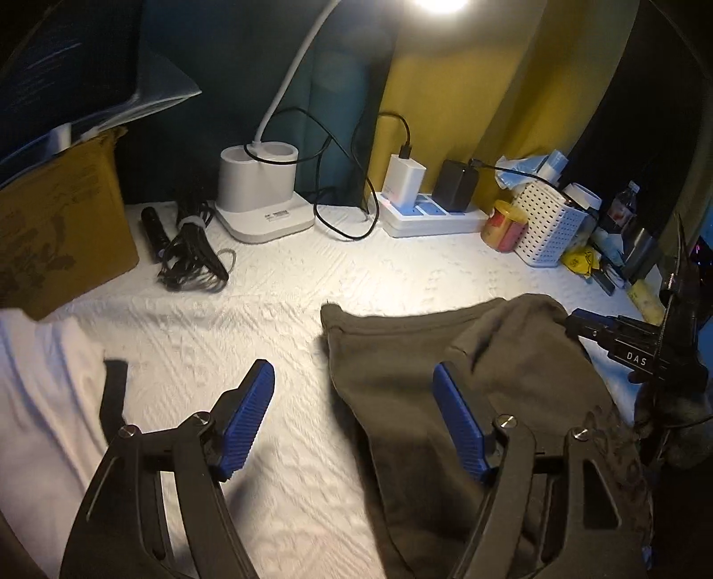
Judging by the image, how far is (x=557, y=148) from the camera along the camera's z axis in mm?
283

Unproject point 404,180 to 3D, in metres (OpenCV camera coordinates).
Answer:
(0.059, -0.133, 0.296)

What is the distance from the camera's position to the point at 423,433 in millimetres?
131

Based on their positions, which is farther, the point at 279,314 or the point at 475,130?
the point at 475,130

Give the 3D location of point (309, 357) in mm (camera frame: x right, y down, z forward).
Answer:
(-30, 43, 181)

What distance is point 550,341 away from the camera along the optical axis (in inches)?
8.35

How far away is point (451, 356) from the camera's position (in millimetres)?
174

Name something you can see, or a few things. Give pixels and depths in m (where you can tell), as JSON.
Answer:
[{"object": "white textured cloth", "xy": [276, 294], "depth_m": 0.213}, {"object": "white garment", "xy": [40, 392]}, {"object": "cardboard box", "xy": [58, 232]}, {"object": "dark grey-brown garment", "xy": [401, 356], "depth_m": 0.178}]

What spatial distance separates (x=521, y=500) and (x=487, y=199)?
43.7cm

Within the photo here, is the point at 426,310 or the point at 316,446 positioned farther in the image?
the point at 426,310

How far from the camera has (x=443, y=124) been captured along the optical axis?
0.278 meters

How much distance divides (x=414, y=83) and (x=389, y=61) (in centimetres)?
3.8

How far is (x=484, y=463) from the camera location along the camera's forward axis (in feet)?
0.198

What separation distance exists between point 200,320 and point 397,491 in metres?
0.167

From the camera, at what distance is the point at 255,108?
0.217 meters

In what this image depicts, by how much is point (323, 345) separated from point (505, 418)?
0.139 m

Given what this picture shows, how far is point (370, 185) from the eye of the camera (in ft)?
1.059
